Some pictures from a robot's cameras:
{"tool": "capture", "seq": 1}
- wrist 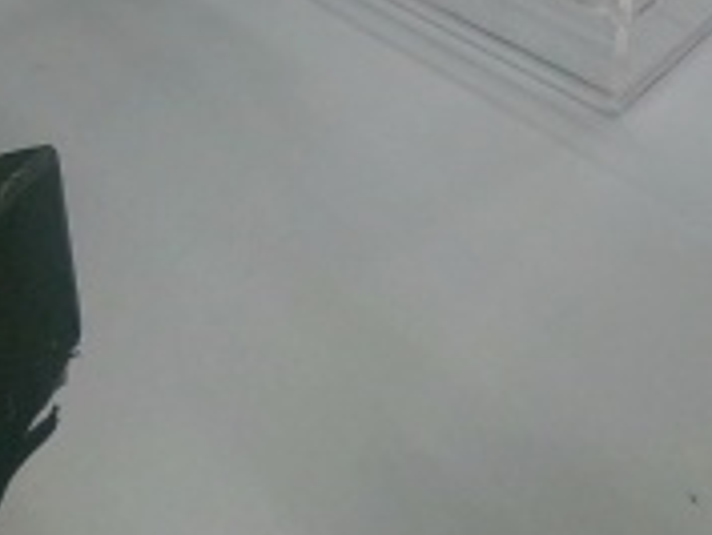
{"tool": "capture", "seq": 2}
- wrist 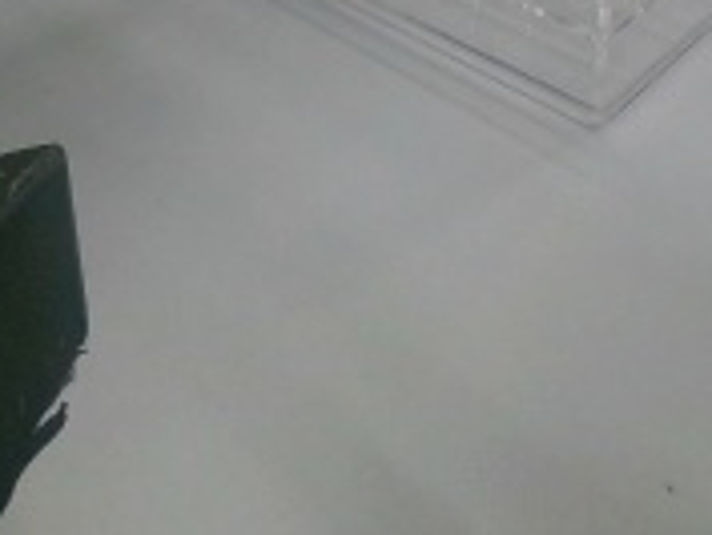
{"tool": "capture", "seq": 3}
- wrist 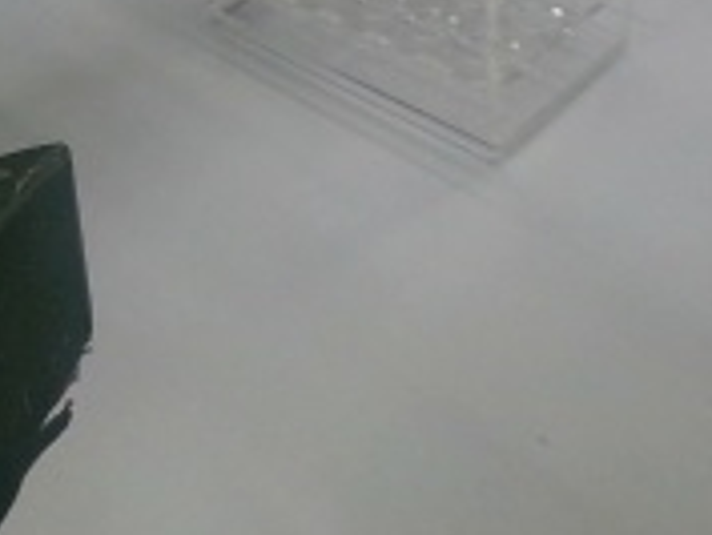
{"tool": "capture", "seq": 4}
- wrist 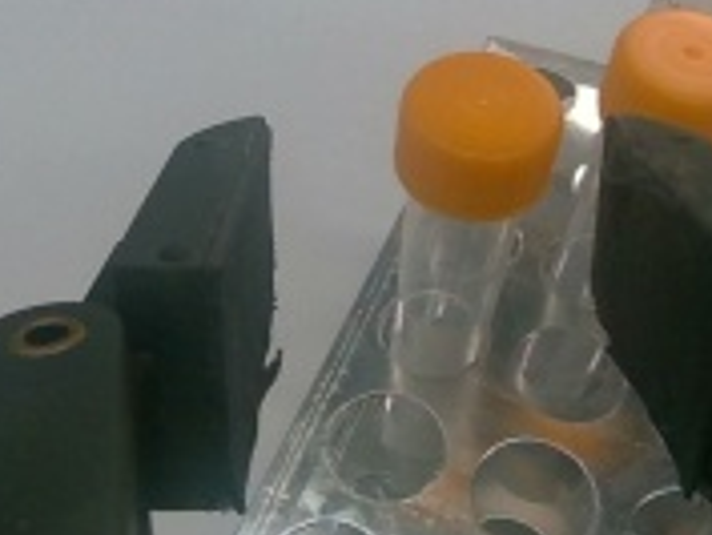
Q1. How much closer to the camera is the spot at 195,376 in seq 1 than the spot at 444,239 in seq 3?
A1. 3.1 inches.

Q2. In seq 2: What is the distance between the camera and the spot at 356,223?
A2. 9.0 inches.

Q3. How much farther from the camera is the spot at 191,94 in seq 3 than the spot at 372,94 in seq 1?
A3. 3.7 inches.

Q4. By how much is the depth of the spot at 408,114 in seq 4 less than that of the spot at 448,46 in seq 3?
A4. 6.7 inches.

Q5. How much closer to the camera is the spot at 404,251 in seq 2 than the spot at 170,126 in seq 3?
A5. 4.0 inches.

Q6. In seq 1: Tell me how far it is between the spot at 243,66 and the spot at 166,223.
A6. 2.4 inches.

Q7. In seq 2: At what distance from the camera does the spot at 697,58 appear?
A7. 9.9 inches.

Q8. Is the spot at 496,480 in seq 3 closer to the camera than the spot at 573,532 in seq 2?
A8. Nope.

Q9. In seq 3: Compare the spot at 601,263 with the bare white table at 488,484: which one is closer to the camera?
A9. The bare white table at 488,484.

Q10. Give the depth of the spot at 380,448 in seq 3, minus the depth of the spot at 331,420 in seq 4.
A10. 3.5 inches.

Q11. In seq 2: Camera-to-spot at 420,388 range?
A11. 7.8 inches.

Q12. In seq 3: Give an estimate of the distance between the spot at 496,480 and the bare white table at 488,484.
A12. 0.1 inches.

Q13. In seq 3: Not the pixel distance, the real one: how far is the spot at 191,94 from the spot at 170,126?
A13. 0.8 inches.

